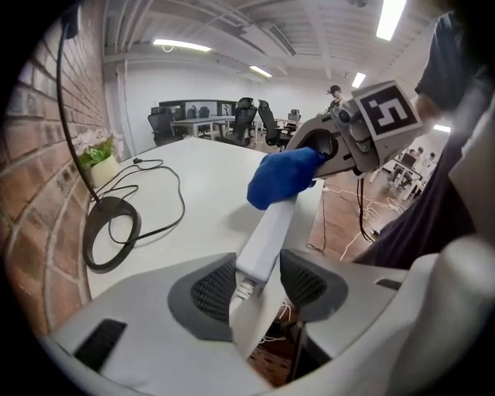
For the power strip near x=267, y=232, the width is 3.0 cm.
